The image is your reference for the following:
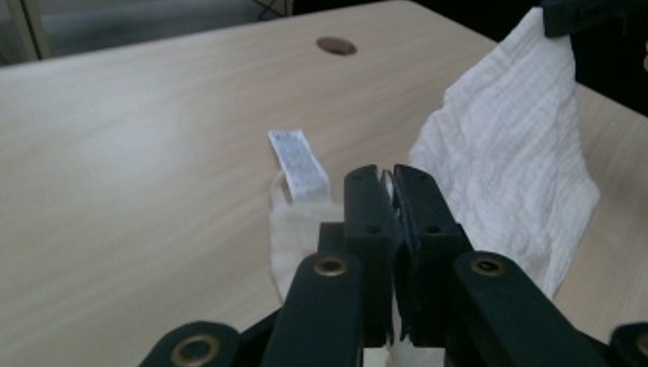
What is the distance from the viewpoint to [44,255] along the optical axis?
0.231 m

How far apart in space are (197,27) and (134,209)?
1.733m

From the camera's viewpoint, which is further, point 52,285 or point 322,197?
point 322,197

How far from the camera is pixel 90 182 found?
0.898 ft

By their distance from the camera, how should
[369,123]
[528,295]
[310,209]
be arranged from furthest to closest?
1. [369,123]
2. [310,209]
3. [528,295]

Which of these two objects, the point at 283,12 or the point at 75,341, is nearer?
the point at 75,341

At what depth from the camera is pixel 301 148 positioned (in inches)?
13.08

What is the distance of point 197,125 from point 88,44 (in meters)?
1.498

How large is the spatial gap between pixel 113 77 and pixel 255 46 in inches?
5.75

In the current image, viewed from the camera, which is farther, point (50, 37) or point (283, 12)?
point (283, 12)

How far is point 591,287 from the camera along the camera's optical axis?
0.274 m

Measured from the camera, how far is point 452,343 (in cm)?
7.4

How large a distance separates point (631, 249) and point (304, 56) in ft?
1.154

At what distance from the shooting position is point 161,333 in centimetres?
21.0

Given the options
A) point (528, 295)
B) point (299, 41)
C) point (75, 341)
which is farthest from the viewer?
point (299, 41)

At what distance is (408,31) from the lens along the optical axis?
554 millimetres

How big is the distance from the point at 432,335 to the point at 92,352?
18.3 centimetres

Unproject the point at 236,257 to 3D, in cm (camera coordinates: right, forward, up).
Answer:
(-5.2, 25.0, -4.3)

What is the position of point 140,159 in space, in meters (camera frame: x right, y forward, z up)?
(-0.128, 0.296, 0.017)

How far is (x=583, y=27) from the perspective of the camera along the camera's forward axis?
26.4 centimetres

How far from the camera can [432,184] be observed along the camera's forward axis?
9.8 cm

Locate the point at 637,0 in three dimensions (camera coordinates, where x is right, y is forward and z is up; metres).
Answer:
(0.203, 0.253, 0.118)

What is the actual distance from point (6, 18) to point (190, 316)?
135.3 centimetres
